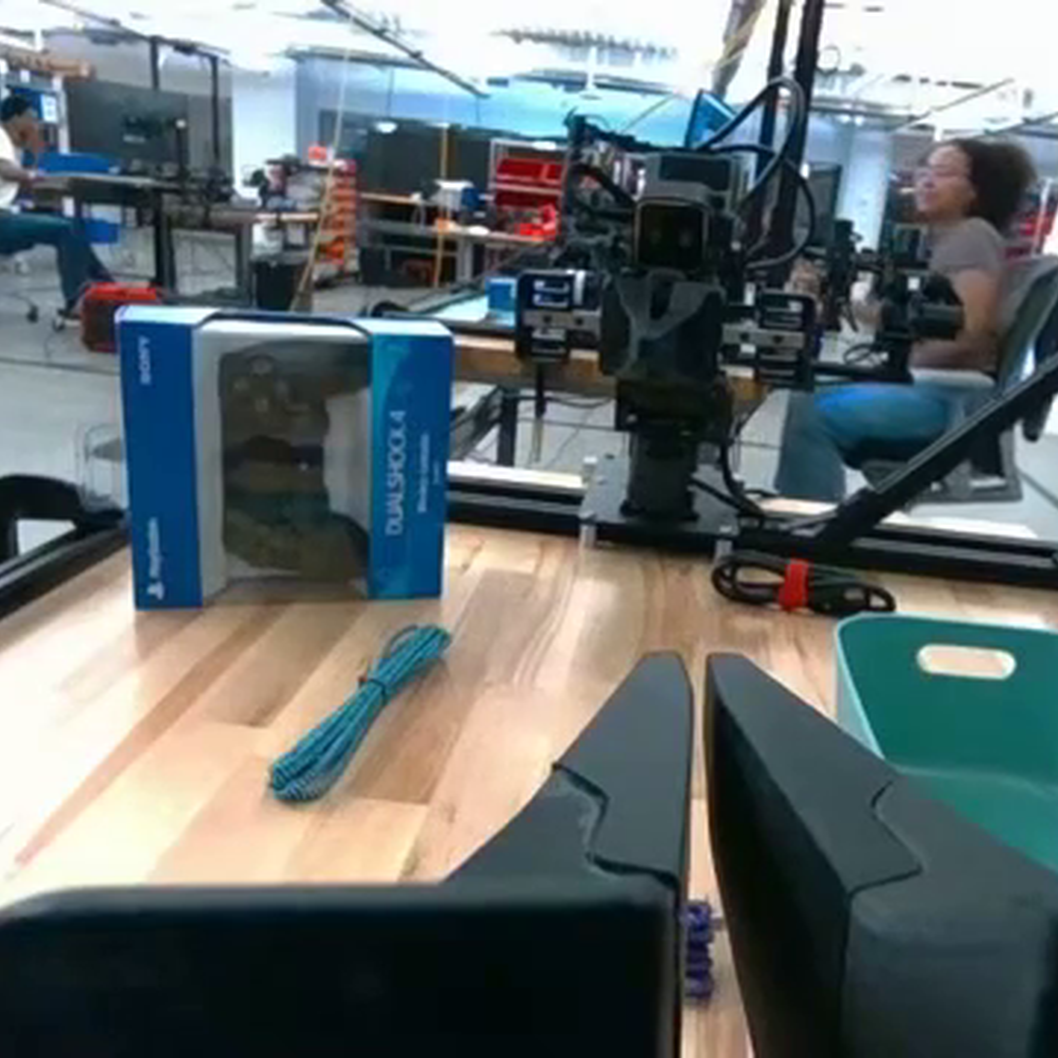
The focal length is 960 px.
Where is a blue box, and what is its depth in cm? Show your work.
Pixel: (283, 407)
Edges: (127, 456), (448, 456)
Apparent size = 448 − 127 = 321 px
Actual size ≈ 17.5 cm
Depth = focal length × actual size / apparent size = 960 × 17.5 / 321 = 52.3 cm
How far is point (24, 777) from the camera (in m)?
0.391
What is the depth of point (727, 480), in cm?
74.5
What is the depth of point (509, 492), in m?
0.784
